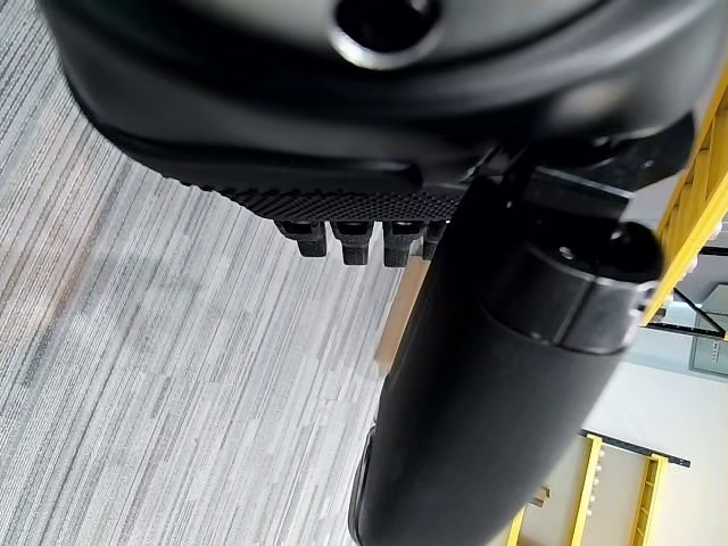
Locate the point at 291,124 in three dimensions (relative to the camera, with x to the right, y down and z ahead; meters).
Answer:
(-0.013, -0.024, 0.050)

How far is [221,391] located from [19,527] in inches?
14.46

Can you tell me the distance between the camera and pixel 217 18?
42 mm

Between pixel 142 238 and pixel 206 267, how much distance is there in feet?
0.437

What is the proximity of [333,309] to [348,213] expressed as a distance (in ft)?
3.454

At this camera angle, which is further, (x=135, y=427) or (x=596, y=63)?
(x=135, y=427)

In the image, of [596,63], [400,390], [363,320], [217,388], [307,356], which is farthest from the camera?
[363,320]

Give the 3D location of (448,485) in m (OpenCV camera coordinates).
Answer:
(0.013, 0.038, 0.068)

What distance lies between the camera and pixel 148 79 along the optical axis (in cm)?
4.6

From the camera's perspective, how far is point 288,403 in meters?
1.021

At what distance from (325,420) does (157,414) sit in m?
0.632

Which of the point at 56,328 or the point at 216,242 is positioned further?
the point at 216,242

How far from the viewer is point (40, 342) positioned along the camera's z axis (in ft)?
1.664

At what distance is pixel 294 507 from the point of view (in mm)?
1151

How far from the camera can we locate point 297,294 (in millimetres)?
964

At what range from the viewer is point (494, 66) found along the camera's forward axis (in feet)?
0.138

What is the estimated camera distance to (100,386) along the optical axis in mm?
587

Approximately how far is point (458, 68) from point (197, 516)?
1.051 meters

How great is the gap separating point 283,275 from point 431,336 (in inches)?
34.84

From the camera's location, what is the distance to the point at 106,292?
569 mm

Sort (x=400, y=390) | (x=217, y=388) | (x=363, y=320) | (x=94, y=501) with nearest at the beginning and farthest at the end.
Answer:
(x=400, y=390), (x=94, y=501), (x=217, y=388), (x=363, y=320)

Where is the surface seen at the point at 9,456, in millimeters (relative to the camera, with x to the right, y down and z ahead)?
(-542, 243, 494)

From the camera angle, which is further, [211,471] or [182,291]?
[211,471]
